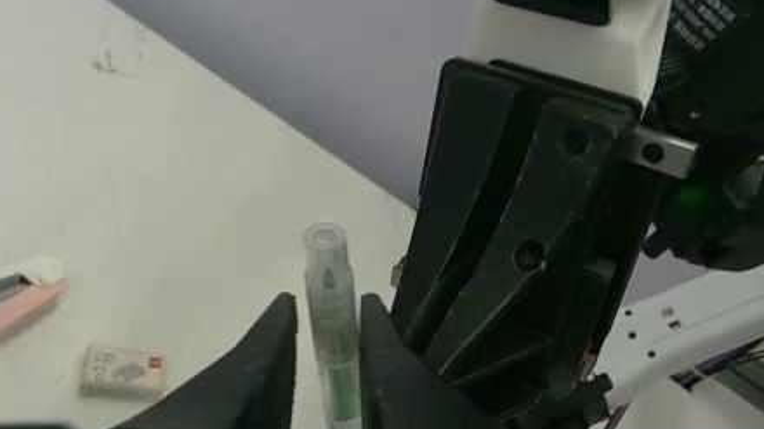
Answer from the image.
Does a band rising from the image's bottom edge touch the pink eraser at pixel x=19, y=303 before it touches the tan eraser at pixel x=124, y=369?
no
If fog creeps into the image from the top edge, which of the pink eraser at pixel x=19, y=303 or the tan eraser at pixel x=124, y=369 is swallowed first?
the pink eraser
